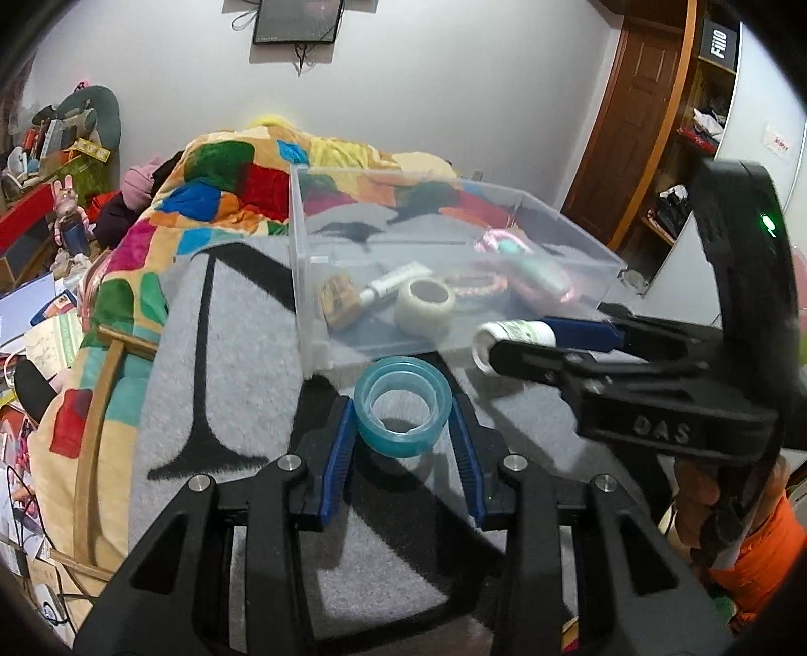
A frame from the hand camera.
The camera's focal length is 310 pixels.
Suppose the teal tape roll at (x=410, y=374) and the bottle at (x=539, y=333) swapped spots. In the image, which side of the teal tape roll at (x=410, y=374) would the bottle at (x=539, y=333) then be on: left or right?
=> left
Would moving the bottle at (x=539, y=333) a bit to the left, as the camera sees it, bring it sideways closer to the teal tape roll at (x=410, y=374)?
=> yes
